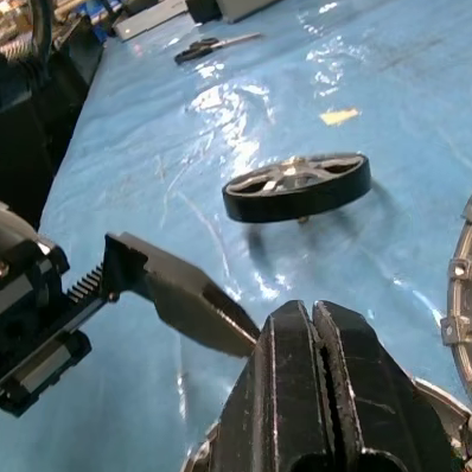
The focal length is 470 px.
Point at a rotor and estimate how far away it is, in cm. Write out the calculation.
Position in the image: (295, 186)
Endpoints: (224, 204), (371, 170)
Apparent size = √((371 - 224)² + (204 - 170)²) = 151 px
Physical size ≈ 8.1 cm
Distance from the camera = focal length · physical size / apparent size = 470 · 8.1 / 151 = 25.2 cm
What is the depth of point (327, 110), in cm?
37.5
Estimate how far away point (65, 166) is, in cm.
53.4
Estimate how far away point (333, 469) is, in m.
0.060
